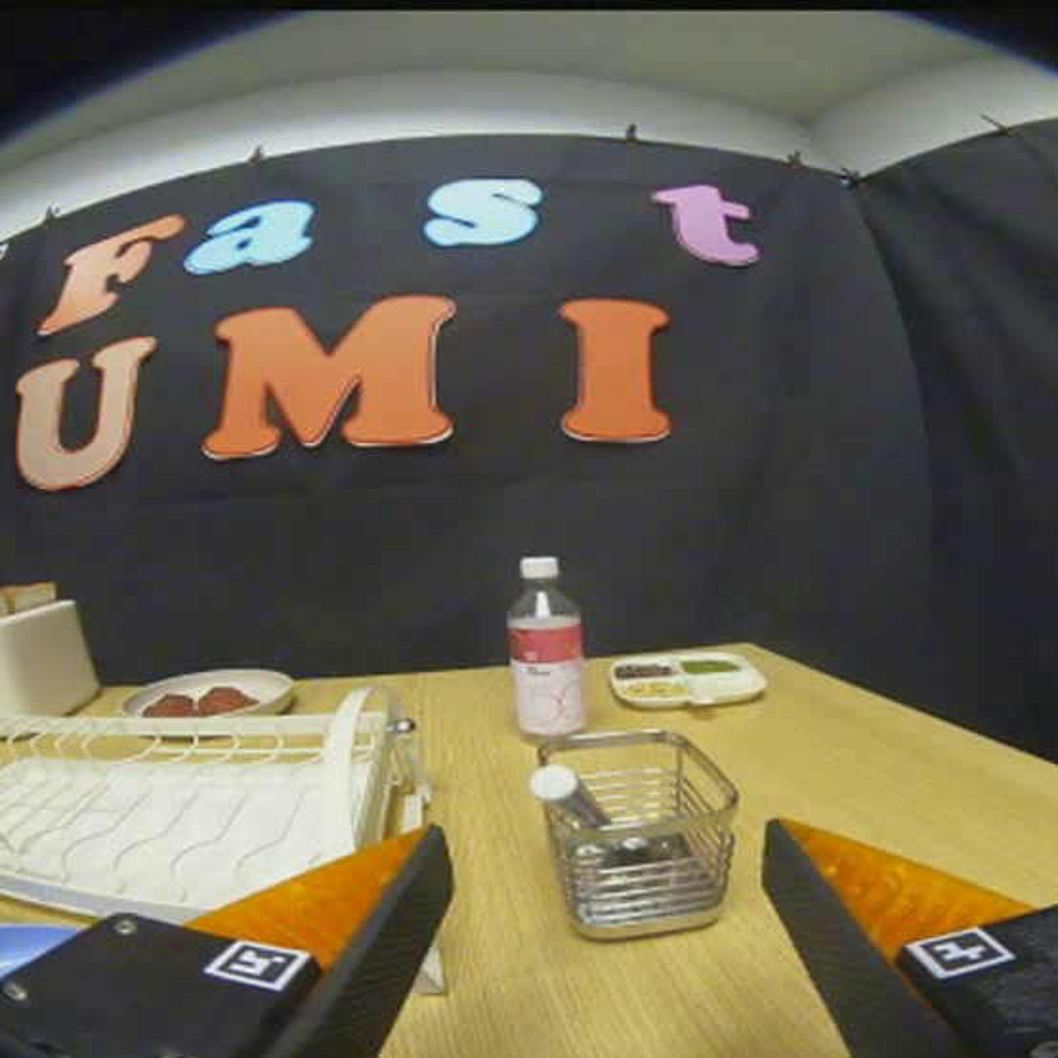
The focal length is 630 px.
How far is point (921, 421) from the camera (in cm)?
90.2
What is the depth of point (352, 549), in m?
0.77
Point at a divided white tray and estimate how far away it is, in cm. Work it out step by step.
Location: (688, 678)
Endpoints: (608, 683), (764, 676)
Apparent span = sqrt((764 - 608)^2 + (683 - 676)^2) = 156 px
Physical span: about 16.8 cm
Distance from the camera = focal length * physical span / apparent span = 630 * 16.8 / 156 = 67.8 cm
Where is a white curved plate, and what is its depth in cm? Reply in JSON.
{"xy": [251, 684], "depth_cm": 68.6}
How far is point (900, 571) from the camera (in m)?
0.93
